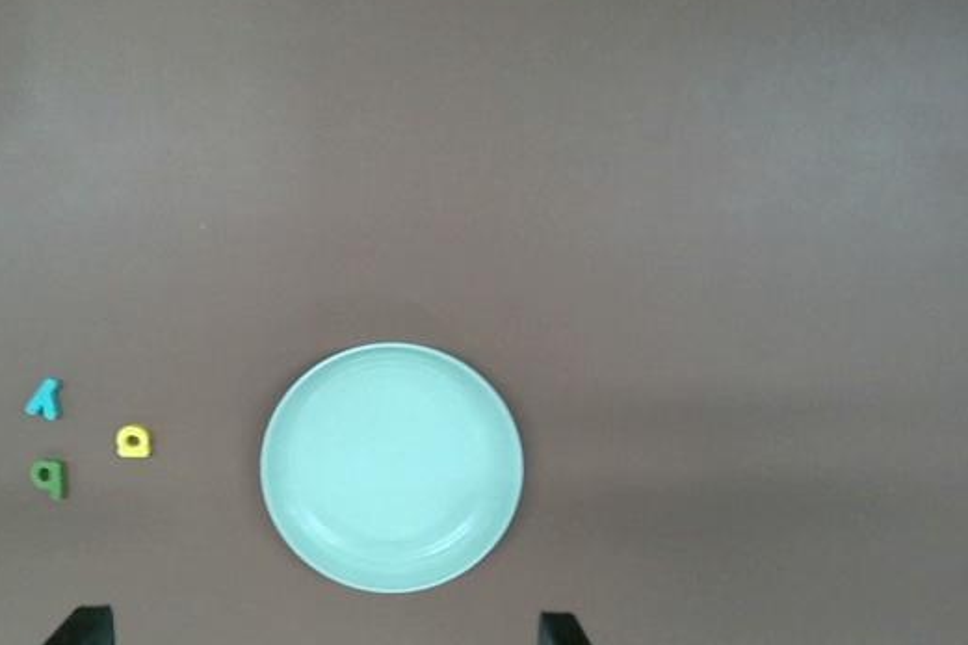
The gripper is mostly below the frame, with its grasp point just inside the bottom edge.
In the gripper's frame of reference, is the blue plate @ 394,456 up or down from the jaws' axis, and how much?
You'd move 5.9 centimetres down.
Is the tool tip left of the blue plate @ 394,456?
Yep
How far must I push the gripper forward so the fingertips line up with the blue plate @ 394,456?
Close to 40.0 centimetres.
